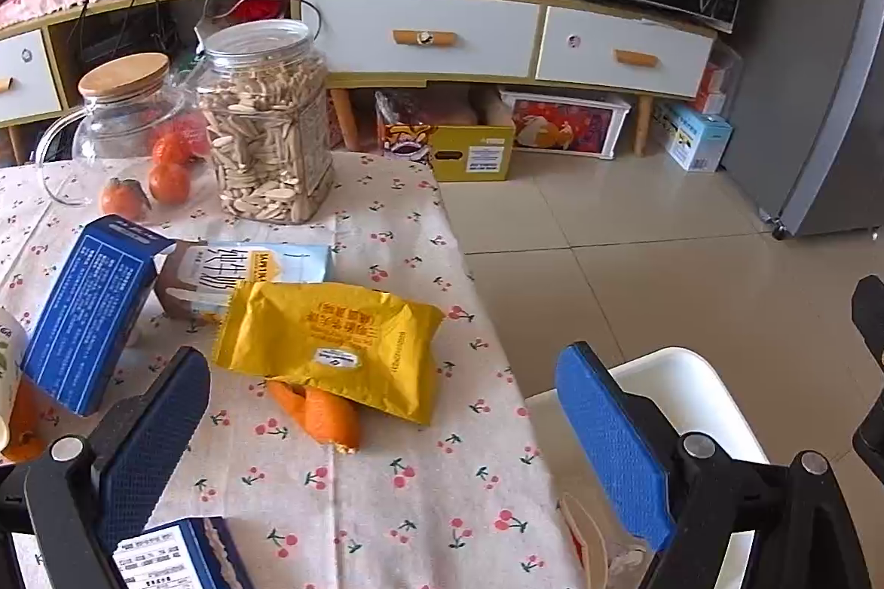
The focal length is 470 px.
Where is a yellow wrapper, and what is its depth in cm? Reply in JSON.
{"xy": [332, 338], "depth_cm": 26.2}
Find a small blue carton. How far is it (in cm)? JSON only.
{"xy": [185, 572], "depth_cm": 16.0}
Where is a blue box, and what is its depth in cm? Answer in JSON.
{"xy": [91, 308], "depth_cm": 23.1}
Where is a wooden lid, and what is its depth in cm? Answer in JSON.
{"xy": [125, 74], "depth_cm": 32.5}
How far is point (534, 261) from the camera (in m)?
0.794
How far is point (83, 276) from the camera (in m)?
0.237
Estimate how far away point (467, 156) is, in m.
0.924
